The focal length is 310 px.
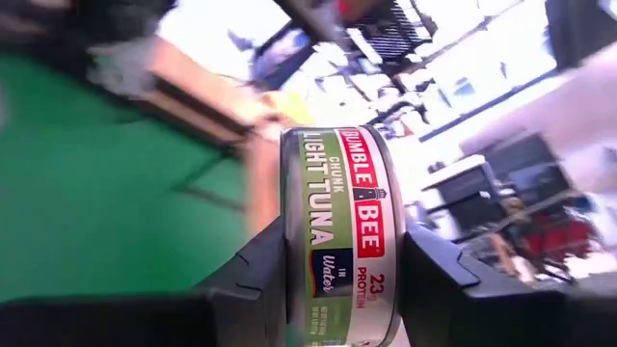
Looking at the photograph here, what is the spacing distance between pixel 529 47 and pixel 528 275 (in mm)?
2624

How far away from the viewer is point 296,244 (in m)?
0.081

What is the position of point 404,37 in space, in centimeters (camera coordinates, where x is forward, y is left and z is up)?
(209.0, -60.1, 91.6)

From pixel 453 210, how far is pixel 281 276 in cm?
393.9

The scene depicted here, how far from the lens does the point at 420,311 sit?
7.6 centimetres

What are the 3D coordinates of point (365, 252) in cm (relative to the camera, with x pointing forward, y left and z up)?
(8.2, -1.3, -2.1)

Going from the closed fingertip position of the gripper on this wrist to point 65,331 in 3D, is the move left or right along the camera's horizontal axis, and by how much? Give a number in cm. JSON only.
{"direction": "left", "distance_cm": 3.9}

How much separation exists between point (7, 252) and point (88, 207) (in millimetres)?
71

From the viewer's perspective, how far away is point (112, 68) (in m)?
0.382

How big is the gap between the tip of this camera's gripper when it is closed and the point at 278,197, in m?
0.220

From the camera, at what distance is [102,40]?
34.2 cm

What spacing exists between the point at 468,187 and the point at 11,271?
396.3cm

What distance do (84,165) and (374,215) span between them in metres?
0.359

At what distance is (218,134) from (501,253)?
2.923 metres

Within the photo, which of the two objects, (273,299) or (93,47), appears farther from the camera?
(93,47)

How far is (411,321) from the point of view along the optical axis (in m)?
0.082

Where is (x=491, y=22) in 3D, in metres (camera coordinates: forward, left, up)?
(3.472, -1.976, 1.692)

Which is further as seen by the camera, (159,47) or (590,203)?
(590,203)

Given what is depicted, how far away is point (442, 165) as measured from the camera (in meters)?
4.378

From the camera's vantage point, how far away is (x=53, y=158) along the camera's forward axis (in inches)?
12.13

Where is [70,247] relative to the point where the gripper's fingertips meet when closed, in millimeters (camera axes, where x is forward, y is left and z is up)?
(179, 238, -50)

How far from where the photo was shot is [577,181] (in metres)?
3.868

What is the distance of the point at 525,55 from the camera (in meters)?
3.634

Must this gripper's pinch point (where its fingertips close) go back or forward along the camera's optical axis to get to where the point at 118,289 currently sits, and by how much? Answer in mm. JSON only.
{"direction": "forward", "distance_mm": 194}

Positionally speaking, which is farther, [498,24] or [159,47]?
[498,24]

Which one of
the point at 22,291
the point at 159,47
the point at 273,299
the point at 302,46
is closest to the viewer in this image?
the point at 273,299

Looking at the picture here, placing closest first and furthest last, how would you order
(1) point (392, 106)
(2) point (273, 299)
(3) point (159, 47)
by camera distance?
(2) point (273, 299) < (3) point (159, 47) < (1) point (392, 106)
